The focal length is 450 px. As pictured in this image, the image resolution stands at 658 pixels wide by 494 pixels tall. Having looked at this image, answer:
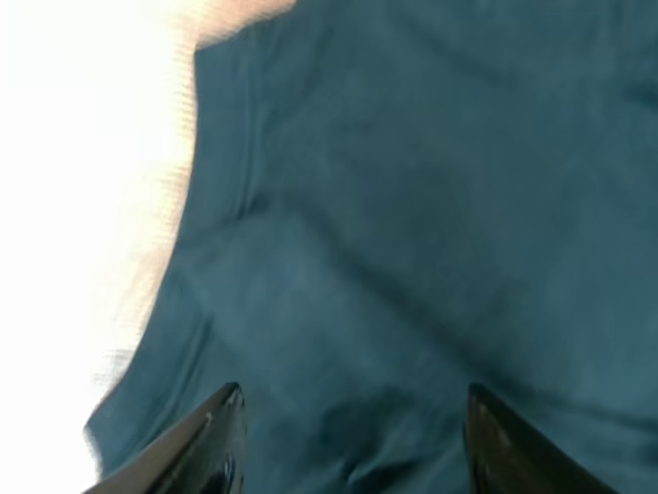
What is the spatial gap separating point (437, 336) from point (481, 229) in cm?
5.7

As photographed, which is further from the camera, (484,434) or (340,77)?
(340,77)

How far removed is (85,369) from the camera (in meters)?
0.17

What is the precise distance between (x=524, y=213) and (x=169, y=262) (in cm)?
16.3

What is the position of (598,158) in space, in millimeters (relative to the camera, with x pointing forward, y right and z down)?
(214, 136, -45)

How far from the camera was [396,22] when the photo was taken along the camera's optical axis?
18.8 cm

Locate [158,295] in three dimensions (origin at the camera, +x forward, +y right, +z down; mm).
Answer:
(177, -66, 19)

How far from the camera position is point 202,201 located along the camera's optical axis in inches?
6.96

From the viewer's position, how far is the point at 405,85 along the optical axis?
0.20m

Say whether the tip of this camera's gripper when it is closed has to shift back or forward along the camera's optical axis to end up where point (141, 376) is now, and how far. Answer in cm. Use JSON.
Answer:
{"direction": "forward", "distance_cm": 8.4}

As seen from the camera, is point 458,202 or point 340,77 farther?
point 458,202

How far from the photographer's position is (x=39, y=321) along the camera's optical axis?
168mm

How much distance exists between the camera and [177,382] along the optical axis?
18.3 cm

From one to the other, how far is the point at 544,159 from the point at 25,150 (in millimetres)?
215

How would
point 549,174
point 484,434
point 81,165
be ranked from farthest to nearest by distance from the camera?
1. point 549,174
2. point 81,165
3. point 484,434

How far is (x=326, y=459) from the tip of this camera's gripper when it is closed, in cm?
13.1

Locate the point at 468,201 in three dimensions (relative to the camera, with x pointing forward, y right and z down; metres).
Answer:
(0.211, 0.067, -0.022)

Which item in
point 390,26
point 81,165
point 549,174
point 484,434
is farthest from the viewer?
point 549,174

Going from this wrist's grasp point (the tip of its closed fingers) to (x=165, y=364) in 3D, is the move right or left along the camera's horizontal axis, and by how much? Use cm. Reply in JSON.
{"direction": "left", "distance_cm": 7.0}

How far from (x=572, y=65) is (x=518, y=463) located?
0.691ft

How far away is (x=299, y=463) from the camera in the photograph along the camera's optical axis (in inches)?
8.13

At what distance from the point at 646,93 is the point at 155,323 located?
264mm

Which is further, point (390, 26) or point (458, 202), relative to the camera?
point (458, 202)

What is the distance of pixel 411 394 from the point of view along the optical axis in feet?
0.70

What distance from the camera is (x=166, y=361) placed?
0.594 feet

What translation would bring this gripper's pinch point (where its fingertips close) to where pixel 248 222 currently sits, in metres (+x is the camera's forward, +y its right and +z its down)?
(0.093, -0.038, -0.044)

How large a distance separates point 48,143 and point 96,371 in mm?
85
